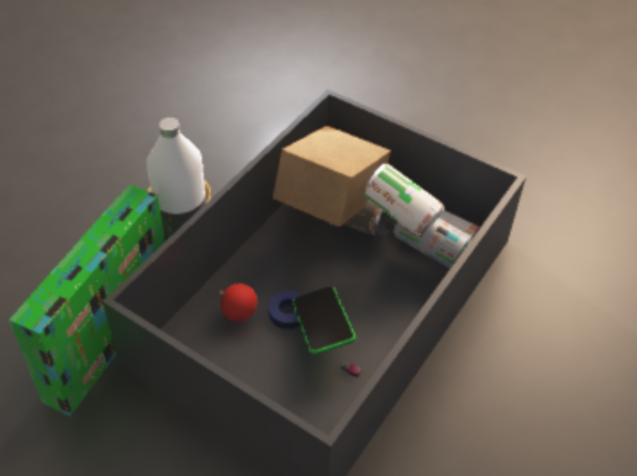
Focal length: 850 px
Q1. Say the depth of the can near (x=404, y=200). I need it in m. No need to be exact. Leave out the unit.
A1. 1.4

Q2. How much extra distance from the camera does the spot at pixel (x=241, y=230) have compared with the box near (x=77, y=296) in m? No need to be exact. Leave out the unit.
A2. 0.3

Q3. From this vantage point, how far off is the spot at pixel (x=320, y=234) in m? No need to be exact. Leave out the unit.
A3. 1.6

Q4. how far is the box near (x=77, y=296) from the can near (x=404, y=200) in real life
I need it in m. No need to be exact. Leave out the unit.
A4. 0.5

Q5. Is the spot at pixel (x=188, y=385) more in the foreground than the spot at pixel (x=457, y=184)? Reply YES or NO.
A5. YES

Q6. camera to the spot at pixel (x=341, y=368) distance pls
I need it in m. No need to be exact. Leave out the unit.
A6. 1.4

